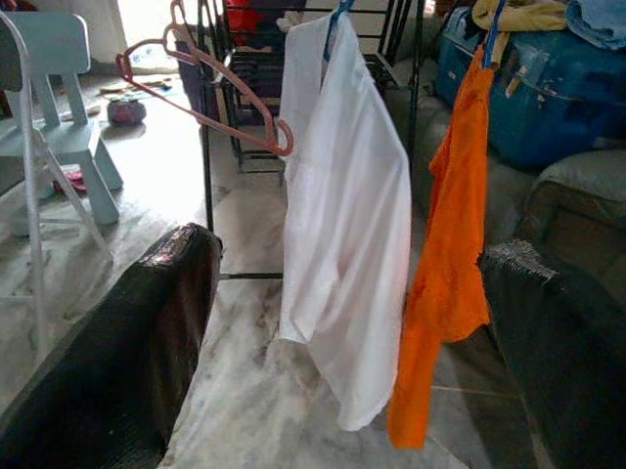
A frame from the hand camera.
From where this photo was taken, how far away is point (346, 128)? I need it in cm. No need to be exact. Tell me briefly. 45 centimeters from the camera.
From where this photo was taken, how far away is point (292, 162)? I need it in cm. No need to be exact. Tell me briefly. 54 centimeters from the camera.
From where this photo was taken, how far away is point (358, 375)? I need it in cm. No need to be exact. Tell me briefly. 53 centimeters from the camera.
